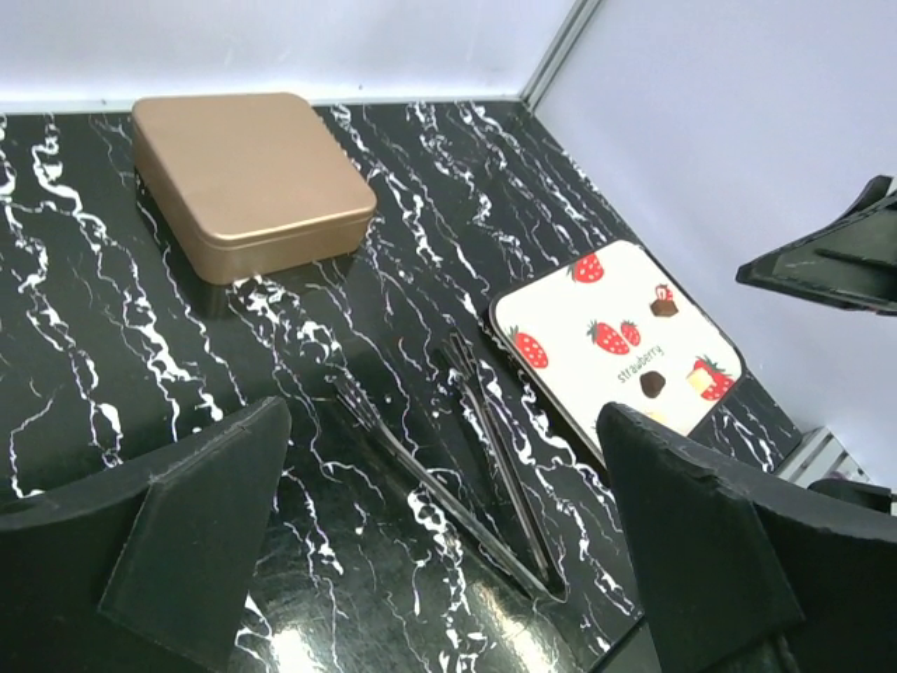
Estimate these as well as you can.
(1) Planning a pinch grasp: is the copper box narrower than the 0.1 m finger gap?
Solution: No
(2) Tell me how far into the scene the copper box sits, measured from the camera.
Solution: 0.507 m
